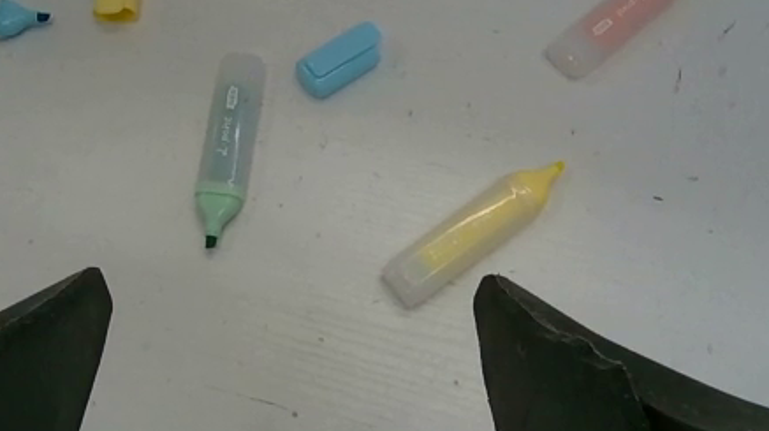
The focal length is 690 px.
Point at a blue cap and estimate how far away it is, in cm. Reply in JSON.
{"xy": [340, 60], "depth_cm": 34.7}
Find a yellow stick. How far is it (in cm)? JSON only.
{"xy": [468, 236], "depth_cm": 31.8}
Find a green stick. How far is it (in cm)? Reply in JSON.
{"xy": [224, 143], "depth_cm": 33.8}
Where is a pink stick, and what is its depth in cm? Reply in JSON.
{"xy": [613, 14], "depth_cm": 35.8}
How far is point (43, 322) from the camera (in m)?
0.117
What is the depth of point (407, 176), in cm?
34.1
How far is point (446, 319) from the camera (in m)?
0.316
